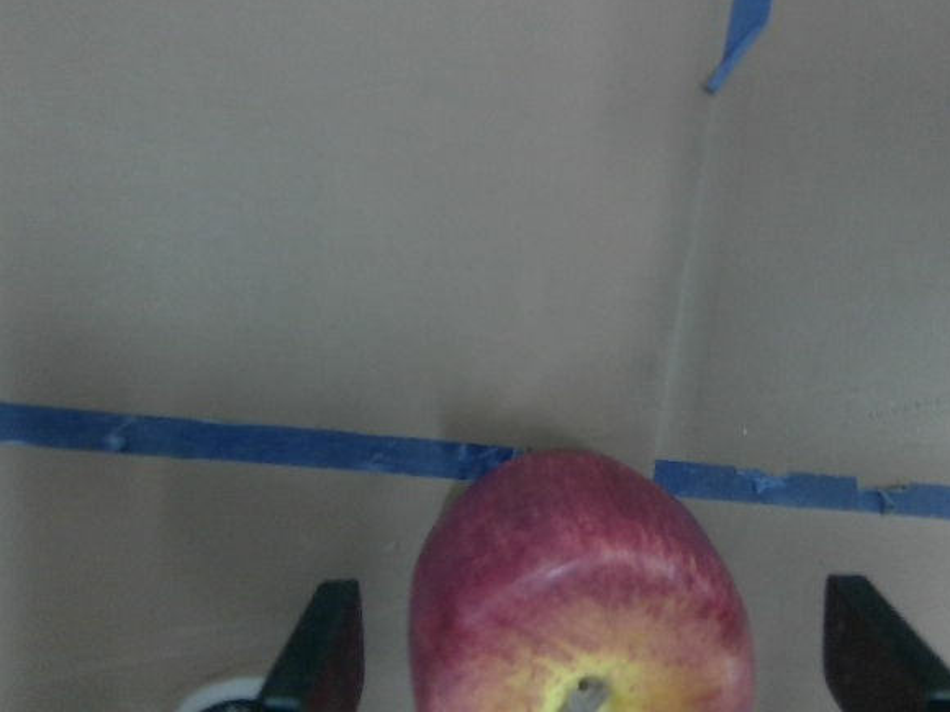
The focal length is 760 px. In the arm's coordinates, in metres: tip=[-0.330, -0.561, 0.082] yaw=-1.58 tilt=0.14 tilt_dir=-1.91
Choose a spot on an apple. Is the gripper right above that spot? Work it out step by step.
Apple: at (574, 590)
Going straight down, the gripper lands at: (579, 574)
Gap right in the picture ≈ -0.001 m
Gap up in the picture ≈ -0.003 m
Picture right, in the arm's axes = (cos(yaw), sin(yaw)) = (cos(-1.58), sin(-1.58)) = (-0.009, -1.000)
Picture up, in the arm's axes = (-sin(yaw), cos(yaw)) = (1.000, -0.009)
Move = gap right × picture right + gap up × picture up = -0.001 × (-0.009, -1.000) + (-0.003) × (1.000, -0.009) = (-0.003, 0.001) m
Target = tip + move = (-0.330, -0.561) + (-0.003, 0.001) = (-0.333, -0.560) m
Length of the move = √((-0.003)² + 0.001²) = 0.003 m
Lined up (within 0.02 m)? 0.003 < 0.02, so yes
